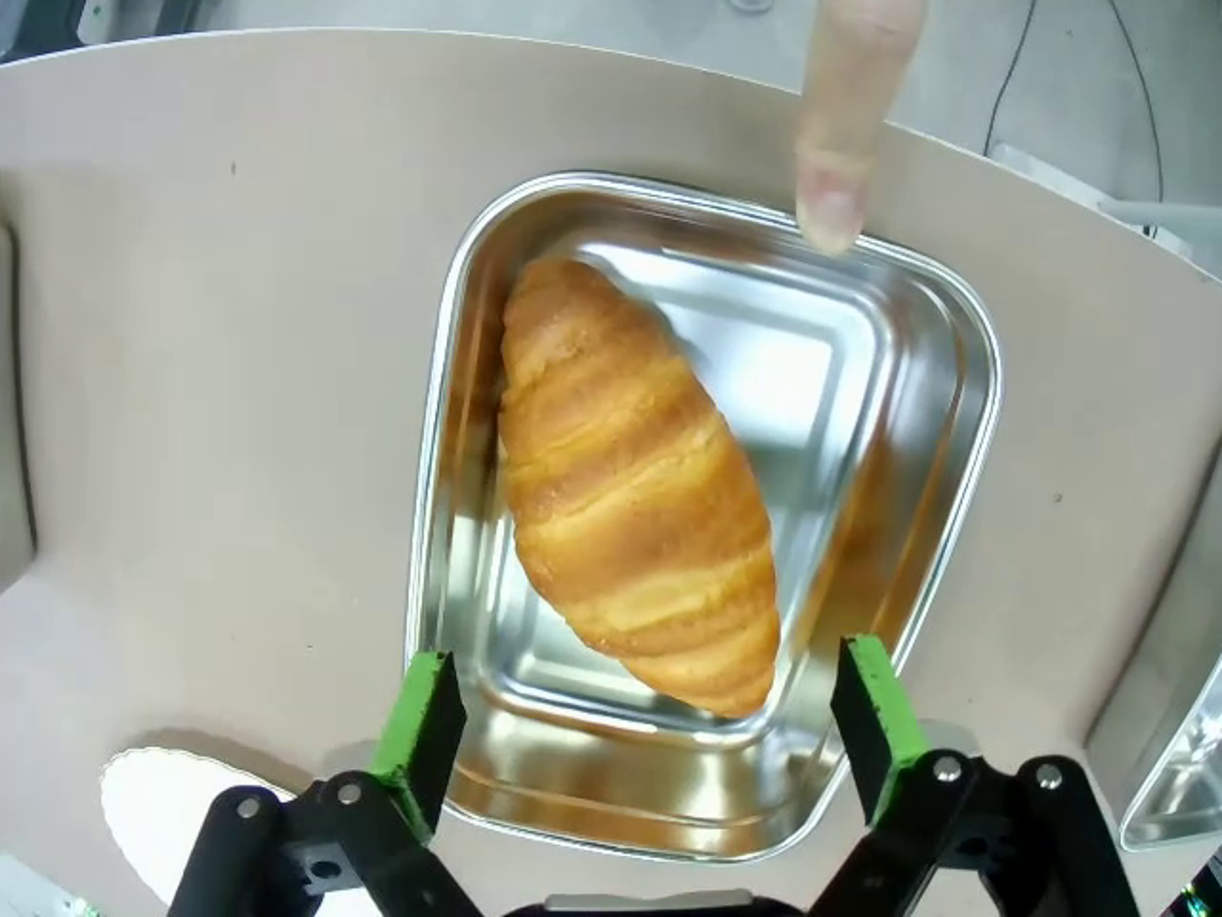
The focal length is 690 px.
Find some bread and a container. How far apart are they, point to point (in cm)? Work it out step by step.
Bread: at (642, 535), depth ~ 16.5 cm
Container: at (850, 367), depth ~ 19.2 cm
Offset across the image ~ 7.7 cm
Depth offset = 19.2 - 16.5 = 2.7 cm
Distance = sqrt(offset across the image**2 + depth offset**2) = sqrt(7.7**2 + 2.7**2) = 8.2 cm
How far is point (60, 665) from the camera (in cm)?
26.5
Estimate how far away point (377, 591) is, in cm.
23.2
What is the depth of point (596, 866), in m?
0.27
